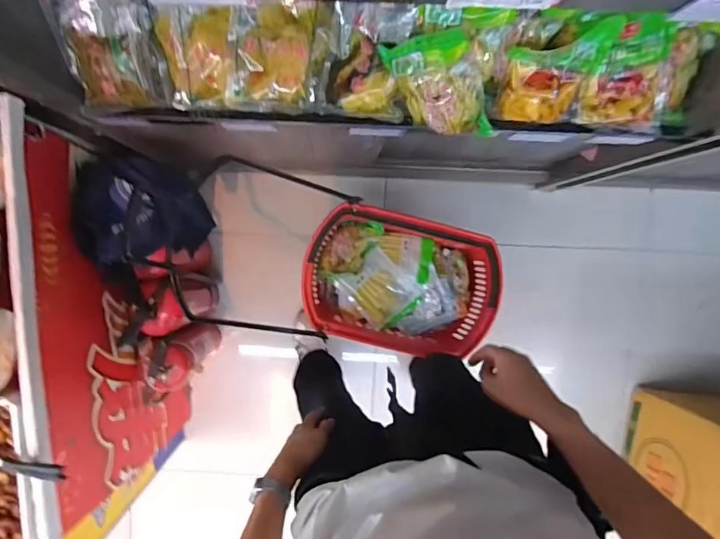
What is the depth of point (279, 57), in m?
0.80
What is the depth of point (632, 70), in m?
0.74
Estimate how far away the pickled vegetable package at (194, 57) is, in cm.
81.1
